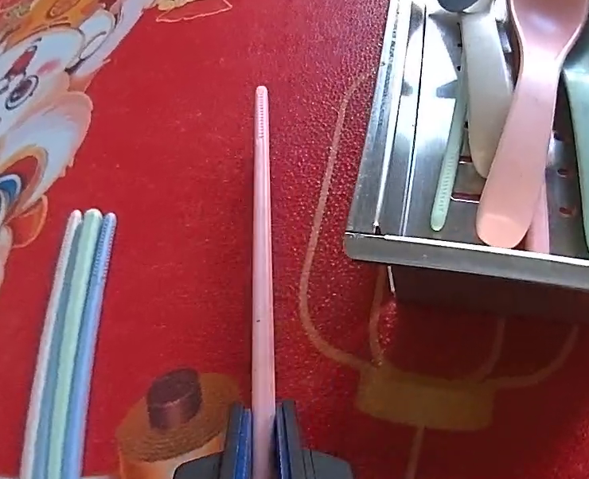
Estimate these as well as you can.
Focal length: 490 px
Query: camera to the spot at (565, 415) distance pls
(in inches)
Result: About 4.5 inches
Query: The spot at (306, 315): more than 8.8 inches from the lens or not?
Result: No
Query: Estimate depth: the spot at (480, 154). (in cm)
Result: About 15.1 centimeters
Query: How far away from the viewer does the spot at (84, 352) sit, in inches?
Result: About 6.3 inches
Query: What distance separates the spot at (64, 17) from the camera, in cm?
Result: About 31.3 centimeters
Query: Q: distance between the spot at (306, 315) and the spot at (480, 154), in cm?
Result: About 7.7 centimeters
